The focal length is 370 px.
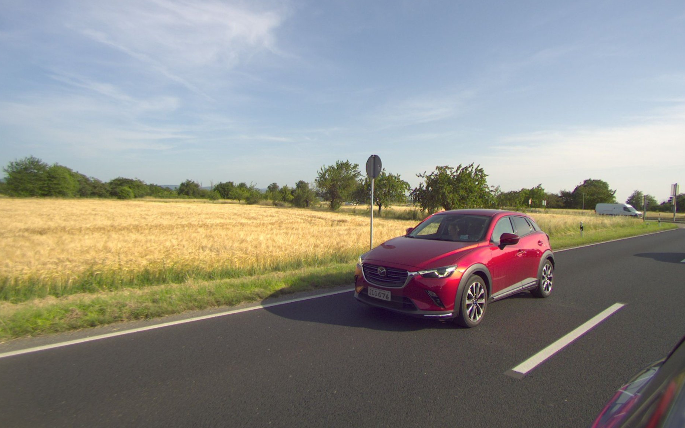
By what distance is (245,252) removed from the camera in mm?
10488

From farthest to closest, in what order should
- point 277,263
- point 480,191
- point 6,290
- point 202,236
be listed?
point 480,191 > point 202,236 > point 277,263 > point 6,290

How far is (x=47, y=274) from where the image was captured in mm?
7121

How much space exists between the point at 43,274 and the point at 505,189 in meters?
35.6

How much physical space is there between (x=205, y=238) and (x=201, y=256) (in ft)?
9.24

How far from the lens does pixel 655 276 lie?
8389 millimetres

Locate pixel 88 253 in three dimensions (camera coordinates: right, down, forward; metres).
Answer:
(-6.05, 0.90, 8.62)

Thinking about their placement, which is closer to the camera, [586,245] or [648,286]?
[648,286]

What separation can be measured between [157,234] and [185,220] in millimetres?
6536

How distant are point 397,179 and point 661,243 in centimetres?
2648

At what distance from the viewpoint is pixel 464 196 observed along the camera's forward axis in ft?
108

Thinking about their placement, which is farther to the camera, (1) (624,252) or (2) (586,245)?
(2) (586,245)

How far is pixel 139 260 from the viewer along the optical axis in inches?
345

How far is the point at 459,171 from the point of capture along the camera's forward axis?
34.3 meters

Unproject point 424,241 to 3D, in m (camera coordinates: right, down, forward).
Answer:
(1.22, 0.39, 5.46)

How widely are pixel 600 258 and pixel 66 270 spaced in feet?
46.6

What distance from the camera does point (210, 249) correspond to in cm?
1072

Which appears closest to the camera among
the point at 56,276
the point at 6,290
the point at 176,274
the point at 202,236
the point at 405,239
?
the point at 405,239

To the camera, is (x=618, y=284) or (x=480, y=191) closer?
(x=618, y=284)

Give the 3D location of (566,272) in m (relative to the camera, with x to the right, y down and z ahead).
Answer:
(5.38, 1.34, 8.96)

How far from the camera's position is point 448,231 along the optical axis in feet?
23.3

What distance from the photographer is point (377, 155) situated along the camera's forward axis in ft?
31.1

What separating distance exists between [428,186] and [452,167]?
365 centimetres
